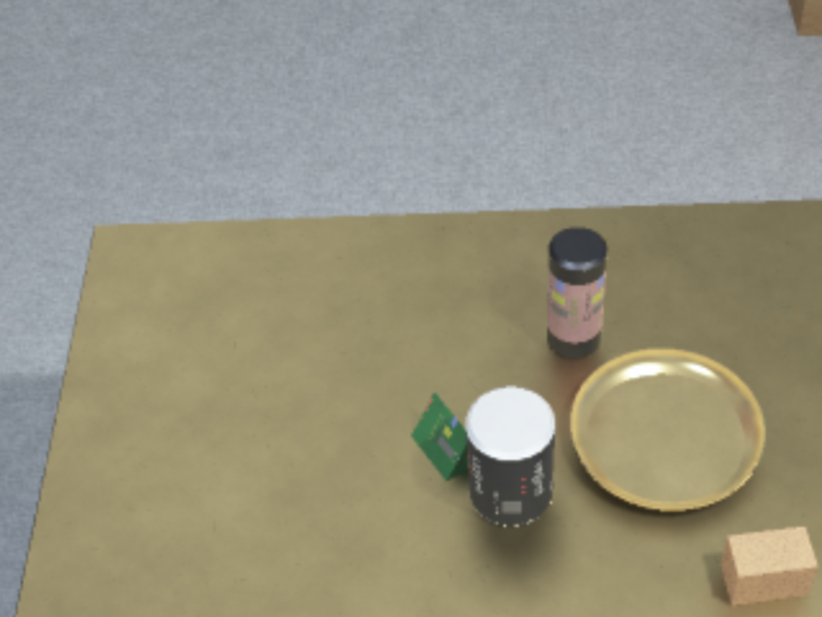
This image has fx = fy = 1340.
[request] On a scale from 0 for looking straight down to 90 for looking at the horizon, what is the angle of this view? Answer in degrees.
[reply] 41
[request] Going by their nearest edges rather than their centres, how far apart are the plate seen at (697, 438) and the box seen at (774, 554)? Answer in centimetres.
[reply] 5.0
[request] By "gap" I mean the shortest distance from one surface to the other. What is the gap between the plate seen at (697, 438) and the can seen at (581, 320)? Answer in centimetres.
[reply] 2.8
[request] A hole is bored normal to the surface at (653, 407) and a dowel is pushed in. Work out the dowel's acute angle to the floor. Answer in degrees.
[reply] 90
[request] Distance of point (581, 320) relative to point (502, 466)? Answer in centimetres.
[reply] 20.2
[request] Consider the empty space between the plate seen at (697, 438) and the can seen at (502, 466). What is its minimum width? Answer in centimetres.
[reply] 2.7
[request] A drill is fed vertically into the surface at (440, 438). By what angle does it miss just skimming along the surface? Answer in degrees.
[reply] 31
